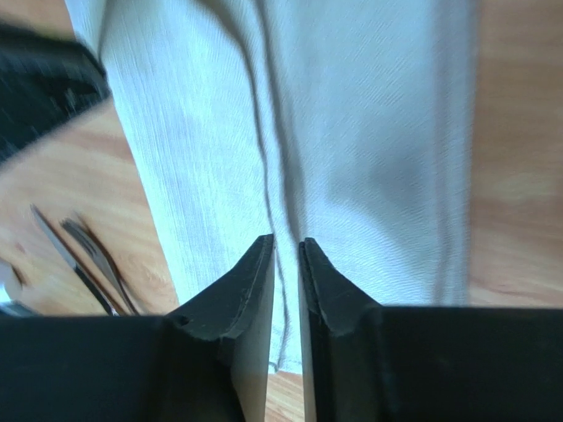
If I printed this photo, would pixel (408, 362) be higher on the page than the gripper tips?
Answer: No.
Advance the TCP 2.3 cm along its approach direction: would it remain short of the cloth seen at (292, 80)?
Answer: Yes.
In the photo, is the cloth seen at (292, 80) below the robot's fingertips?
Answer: No.
